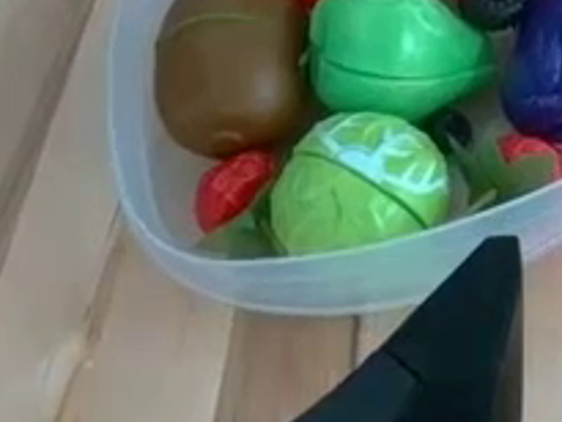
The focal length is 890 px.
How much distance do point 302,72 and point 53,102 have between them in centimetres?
11.5

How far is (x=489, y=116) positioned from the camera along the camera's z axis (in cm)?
28.9

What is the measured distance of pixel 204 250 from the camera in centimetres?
29.6

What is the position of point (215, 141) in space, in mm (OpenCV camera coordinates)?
(-20, -23, 298)

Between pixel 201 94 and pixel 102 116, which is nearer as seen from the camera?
pixel 201 94

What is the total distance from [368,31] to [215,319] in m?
0.10

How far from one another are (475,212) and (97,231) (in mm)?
138

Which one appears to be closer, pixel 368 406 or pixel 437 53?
pixel 368 406

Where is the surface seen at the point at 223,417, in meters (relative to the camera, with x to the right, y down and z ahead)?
(-0.015, 0.062, 0.287)

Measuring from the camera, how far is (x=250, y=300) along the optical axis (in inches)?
11.23

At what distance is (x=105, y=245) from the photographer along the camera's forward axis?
330 millimetres

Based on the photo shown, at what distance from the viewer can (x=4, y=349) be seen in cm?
32.5

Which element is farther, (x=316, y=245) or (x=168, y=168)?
(x=168, y=168)

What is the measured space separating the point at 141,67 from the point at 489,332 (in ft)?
0.98

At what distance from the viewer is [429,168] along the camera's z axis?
259 millimetres

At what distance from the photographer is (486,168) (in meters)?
0.27

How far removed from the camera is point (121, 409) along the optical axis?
30.0 cm

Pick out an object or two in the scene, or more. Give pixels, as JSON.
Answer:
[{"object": "clear round tupperware", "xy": [157, 217]}]
